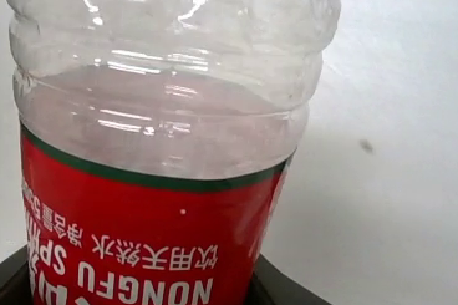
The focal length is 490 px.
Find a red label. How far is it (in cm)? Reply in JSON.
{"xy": [142, 259], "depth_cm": 8.4}
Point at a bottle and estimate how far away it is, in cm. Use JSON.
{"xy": [169, 36], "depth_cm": 8.8}
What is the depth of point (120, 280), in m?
0.086
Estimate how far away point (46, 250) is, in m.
0.092
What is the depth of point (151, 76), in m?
0.087
